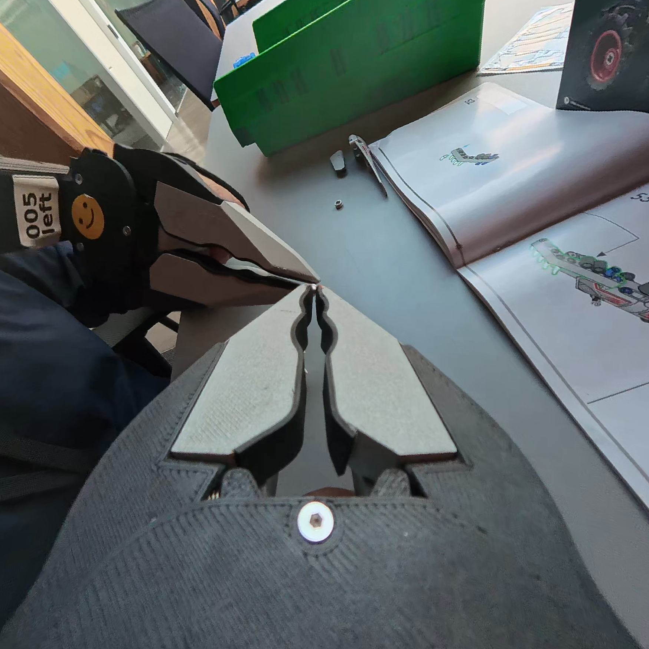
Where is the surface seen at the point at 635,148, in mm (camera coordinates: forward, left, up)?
(169, -172, 98)

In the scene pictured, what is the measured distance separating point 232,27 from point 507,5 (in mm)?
1472

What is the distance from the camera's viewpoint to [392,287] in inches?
8.31

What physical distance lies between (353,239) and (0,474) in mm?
321

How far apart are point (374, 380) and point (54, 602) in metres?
0.071

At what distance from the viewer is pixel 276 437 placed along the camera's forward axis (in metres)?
0.069

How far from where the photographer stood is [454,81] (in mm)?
316

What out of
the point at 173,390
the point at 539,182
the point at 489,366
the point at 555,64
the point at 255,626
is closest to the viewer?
the point at 255,626

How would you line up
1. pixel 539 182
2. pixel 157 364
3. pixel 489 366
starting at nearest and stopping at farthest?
1. pixel 489 366
2. pixel 539 182
3. pixel 157 364

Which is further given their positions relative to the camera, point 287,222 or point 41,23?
point 41,23

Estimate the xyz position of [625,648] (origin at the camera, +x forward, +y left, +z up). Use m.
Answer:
(0.044, -0.041, -0.044)

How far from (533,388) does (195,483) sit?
15.3cm

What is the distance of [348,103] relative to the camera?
341 mm

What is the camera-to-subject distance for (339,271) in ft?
0.787

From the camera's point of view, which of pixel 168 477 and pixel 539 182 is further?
pixel 539 182

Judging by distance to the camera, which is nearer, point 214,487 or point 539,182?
point 214,487

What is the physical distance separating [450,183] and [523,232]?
0.218 ft

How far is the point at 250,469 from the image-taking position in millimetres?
66

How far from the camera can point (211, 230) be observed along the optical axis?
156 millimetres

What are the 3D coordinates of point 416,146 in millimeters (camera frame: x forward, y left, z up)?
(271, -83, 163)

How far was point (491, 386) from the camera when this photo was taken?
0.510 ft

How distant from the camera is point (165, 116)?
4.168 metres

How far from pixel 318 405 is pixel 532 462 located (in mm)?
109
